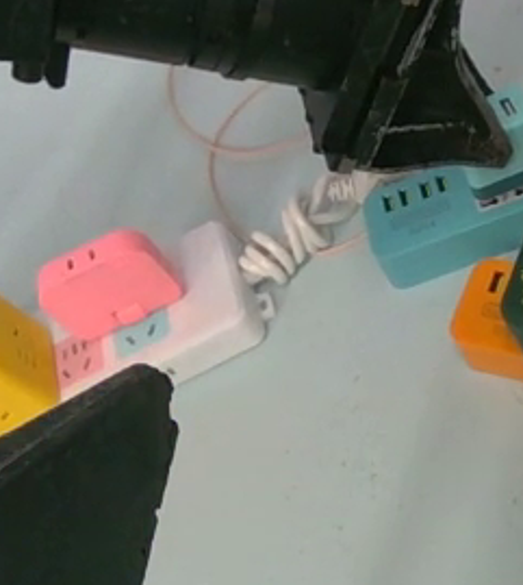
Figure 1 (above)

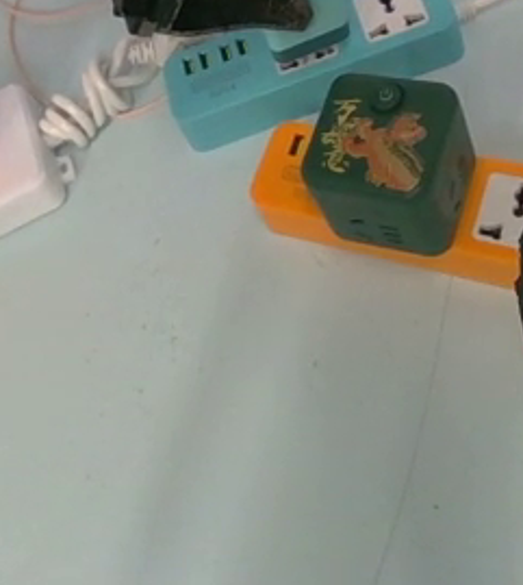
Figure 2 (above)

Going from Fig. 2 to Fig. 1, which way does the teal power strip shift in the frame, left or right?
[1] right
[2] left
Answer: [1] right
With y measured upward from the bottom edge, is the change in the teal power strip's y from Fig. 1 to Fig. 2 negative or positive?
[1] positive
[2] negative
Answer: [1] positive
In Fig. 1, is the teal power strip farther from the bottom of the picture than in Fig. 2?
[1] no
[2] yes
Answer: [1] no
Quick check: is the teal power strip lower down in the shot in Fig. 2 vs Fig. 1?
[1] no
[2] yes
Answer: [1] no
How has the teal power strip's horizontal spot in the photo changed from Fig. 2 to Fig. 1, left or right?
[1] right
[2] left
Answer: [1] right
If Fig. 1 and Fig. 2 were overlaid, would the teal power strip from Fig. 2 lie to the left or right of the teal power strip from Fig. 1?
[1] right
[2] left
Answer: [2] left
